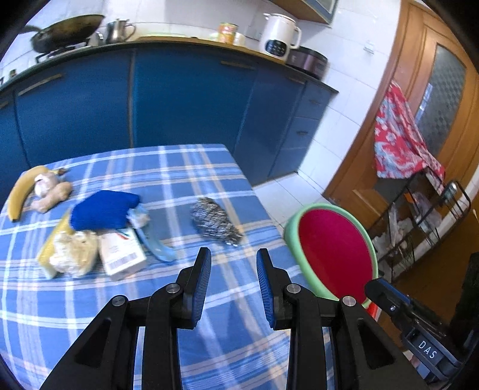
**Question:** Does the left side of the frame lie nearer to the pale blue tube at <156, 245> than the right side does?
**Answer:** yes

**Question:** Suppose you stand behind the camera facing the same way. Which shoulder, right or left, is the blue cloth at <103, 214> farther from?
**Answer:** right

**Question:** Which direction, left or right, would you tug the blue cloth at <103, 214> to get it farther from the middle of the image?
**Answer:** left

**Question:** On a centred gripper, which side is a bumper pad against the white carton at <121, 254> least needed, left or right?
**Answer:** right

